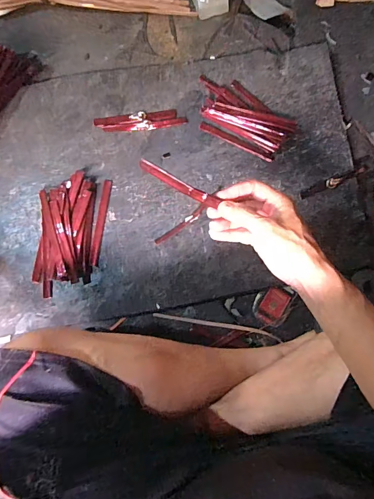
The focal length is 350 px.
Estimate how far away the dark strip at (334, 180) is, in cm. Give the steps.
Edge pixels: (299, 196), (368, 168)
Physical span ≈ 13.0 cm
Apparent span = √((368 - 299)² + (196 - 168)²) = 74 px
Distance = focal length × physical span / apparent span = 350 × 13.0 / 74 = 61.5 cm
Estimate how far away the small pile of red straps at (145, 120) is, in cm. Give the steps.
Edge pixels: (93, 125), (186, 118)
Physical span ≈ 16.4 cm
Apparent span = √((186 - 93)² + (125 - 118)²) = 93 px
Distance = focal length × physical span / apparent span = 350 × 16.4 / 93 = 61.7 cm
